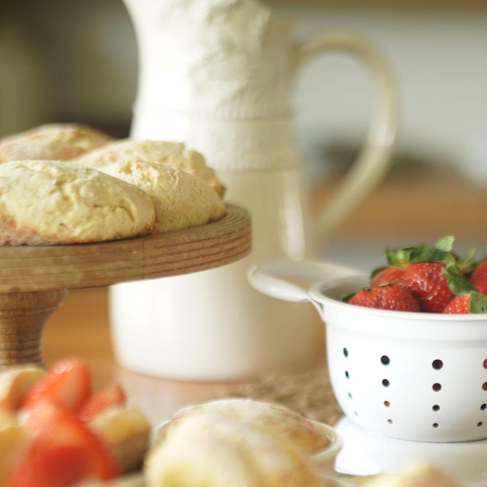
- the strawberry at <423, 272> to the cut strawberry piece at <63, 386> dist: 20.2 cm
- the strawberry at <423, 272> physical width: 3.1 cm
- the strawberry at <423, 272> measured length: 4.5 cm
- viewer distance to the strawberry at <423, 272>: 67.9 cm
